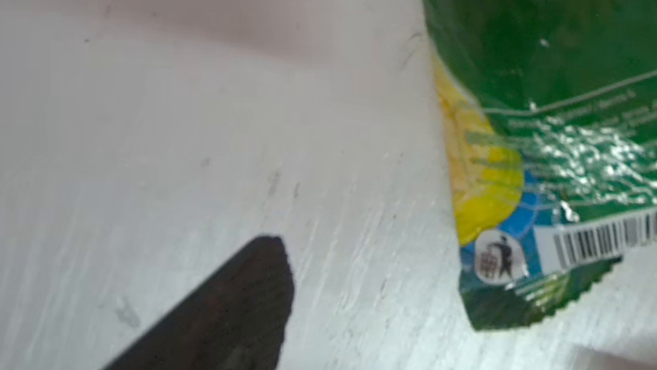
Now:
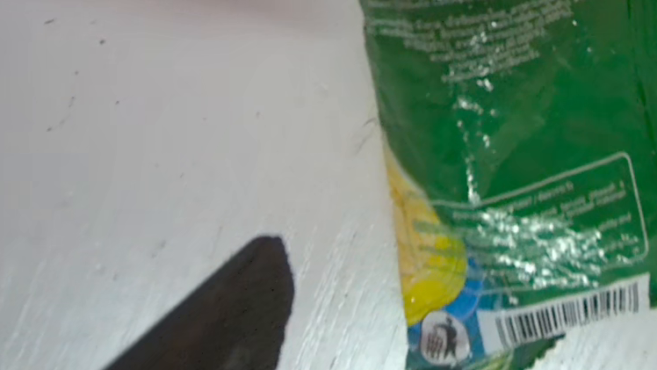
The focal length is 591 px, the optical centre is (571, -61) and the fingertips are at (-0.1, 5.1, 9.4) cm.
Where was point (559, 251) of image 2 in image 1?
[620, 164]
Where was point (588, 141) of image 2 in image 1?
[651, 47]
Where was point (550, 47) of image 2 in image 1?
out of view
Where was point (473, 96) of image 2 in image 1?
out of view
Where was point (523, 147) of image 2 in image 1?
[582, 50]
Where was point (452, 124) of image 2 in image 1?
[507, 24]
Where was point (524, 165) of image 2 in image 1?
[584, 70]
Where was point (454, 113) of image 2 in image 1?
[509, 12]
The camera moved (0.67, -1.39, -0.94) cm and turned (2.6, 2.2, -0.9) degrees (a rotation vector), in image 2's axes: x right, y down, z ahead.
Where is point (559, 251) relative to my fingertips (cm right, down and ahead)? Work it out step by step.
In image 1: (620, 164)
Lens distortion: small, but non-square pixels can throw off triangulation
Estimated depth ≈ 11.7 cm
Right of the camera ≈ -0.3 cm
Down from the camera ≈ 5.8 cm
Offset = (right, down, depth) - fingertips = (-0.3, 5.8, 11.7) - (-0.1, 5.1, 9.4) = (-0.2, 0.7, 2.3) cm
Would closing now pinch that exact spot? no
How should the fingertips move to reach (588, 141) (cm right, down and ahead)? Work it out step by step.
In image 1: (651, 47)
Lens distortion: small, but non-square pixels can throw off triangulation
Estimated depth ≈ 11.6 cm
Right of the camera ≈ 0.3 cm
Down from the camera ≈ 3.7 cm
Offset = (right, down, depth) - fingertips = (0.3, 3.7, 11.6) - (-0.1, 5.1, 9.4) = (0.4, -1.4, 2.2) cm
Would closing now pinch that exact spot? no
